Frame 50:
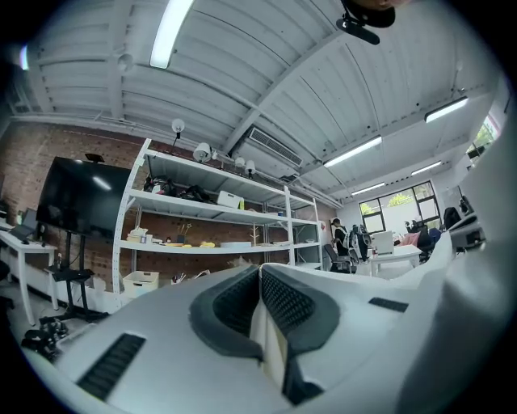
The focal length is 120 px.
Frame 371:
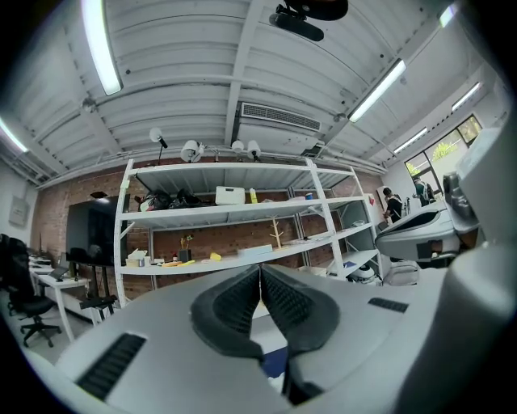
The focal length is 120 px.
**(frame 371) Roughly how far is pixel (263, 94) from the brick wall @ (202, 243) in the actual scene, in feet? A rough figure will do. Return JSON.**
{"answer_ft": 7}

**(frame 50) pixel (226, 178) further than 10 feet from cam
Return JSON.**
{"answer": false}

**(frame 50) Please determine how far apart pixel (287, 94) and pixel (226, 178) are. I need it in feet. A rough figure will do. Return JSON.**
{"answer_ft": 5}

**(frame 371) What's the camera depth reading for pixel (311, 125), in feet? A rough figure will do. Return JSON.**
{"answer_ft": 5}

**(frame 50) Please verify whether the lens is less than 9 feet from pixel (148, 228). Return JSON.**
{"answer": true}

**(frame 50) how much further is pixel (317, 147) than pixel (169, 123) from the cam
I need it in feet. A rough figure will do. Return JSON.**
{"answer_ft": 2}

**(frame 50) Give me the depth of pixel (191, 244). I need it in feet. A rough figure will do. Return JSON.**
{"answer_ft": 5}

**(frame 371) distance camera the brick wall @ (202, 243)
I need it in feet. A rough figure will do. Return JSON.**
{"answer_ft": 4}

